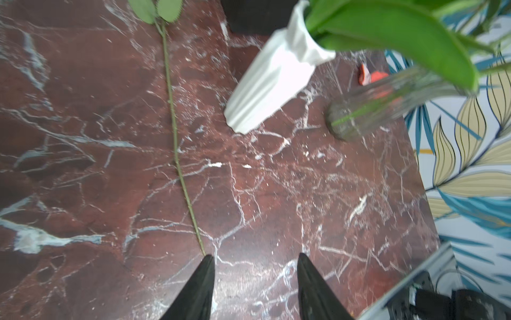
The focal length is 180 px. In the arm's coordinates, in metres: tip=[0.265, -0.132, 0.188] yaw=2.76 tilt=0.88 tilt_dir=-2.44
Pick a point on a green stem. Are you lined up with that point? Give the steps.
Green stem: pixel (162, 30)
Going straight down, the gripper lands at: (190, 232)
Error right in the image ≈ -0.070 m
Error up in the image ≈ 0.280 m
Image right, in the arm's axes = (cos(yaw), sin(yaw)) = (cos(2.76), sin(2.76)) = (-0.928, 0.372)
Image up, in the arm's axes = (-sin(yaw), cos(yaw)) = (-0.372, -0.928)
Move = error right × image right + error up × image up = -0.070 × (-0.928, 0.372) + 0.280 × (-0.372, -0.928) = (-0.039, -0.286) m
Target = tip + move = (0.265, -0.132) + (-0.039, -0.286) = (0.226, -0.418) m
Length of the move = √((-0.039)² + (-0.286)²) = 0.289 m
Lined up (within 0.02 m)? 0.289 ≥ 0.02, so no
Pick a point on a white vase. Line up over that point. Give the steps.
White vase: pixel (277, 75)
Going straight down, the gripper lands at: (190, 232)
Error right in the image ≈ 0.044 m
Error up in the image ≈ 0.149 m
Image right, in the arm's axes = (cos(yaw), sin(yaw)) = (cos(2.76), sin(2.76)) = (-0.928, 0.372)
Image up, in the arm's axes = (-sin(yaw), cos(yaw)) = (-0.372, -0.928)
Move = error right × image right + error up × image up = 0.044 × (-0.928, 0.372) + 0.149 × (-0.372, -0.928) = (-0.096, -0.122) m
Target = tip + move = (0.265, -0.132) + (-0.096, -0.122) = (0.169, -0.254) m
Length of the move = √((-0.096)² + (-0.122)²) = 0.155 m
Lined up before moving (within 0.02 m)? 0.155 ≥ 0.02, so no
